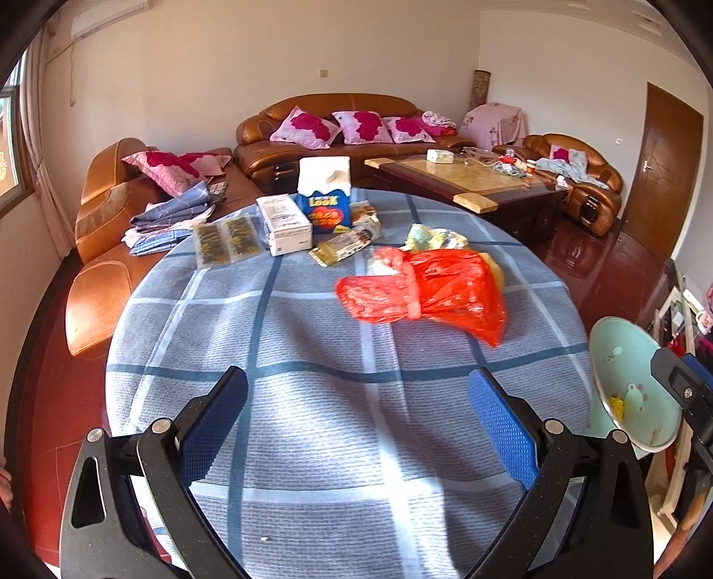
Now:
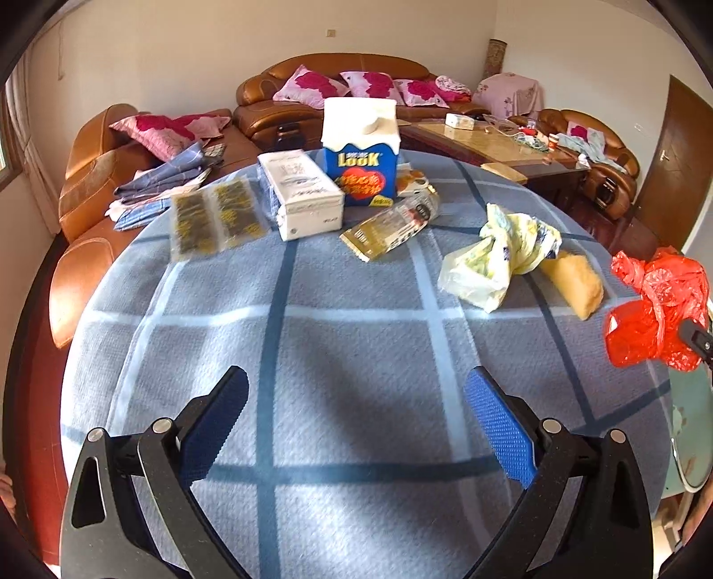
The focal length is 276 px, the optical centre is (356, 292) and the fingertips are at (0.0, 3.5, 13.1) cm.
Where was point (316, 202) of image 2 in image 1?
[293, 230]
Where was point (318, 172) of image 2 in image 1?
[296, 210]
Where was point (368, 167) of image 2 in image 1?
[330, 206]
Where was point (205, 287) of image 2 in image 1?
[221, 283]
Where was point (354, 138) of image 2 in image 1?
[319, 187]
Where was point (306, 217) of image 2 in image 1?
[287, 240]
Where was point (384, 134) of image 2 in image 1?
[339, 182]
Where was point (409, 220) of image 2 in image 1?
[355, 240]
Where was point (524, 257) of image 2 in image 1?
[430, 257]
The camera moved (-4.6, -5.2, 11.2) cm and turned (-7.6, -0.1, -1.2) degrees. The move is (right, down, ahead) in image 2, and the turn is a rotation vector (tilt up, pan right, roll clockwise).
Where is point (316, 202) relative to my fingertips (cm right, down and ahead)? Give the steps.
Same point in image 1: (293, 230)
Lens distortion: too large to triangulate
Depth by eye ≈ 21.7 cm
Right of the camera ≈ -3.4 cm
Down from the camera ≈ -7.4 cm
From the fingertips = (right, down, depth) - fingertips = (-3.4, -7.4, 21.7) - (0.0, 3.5, 13.1) = (-3.4, -10.9, 8.6) cm
Between the fingers? no
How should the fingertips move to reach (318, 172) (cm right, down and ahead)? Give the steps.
Same point in image 1: (296, 210)
Lens distortion: too large to triangulate
Depth by eye ≈ 25.0 cm
Right of the camera ≈ -3.8 cm
Down from the camera ≈ -11.8 cm
From the fingertips = (right, down, depth) - fingertips = (-3.8, -11.8, 25.0) - (0.0, 3.5, 13.1) = (-3.8, -15.3, 11.9) cm
Between the fingers? no
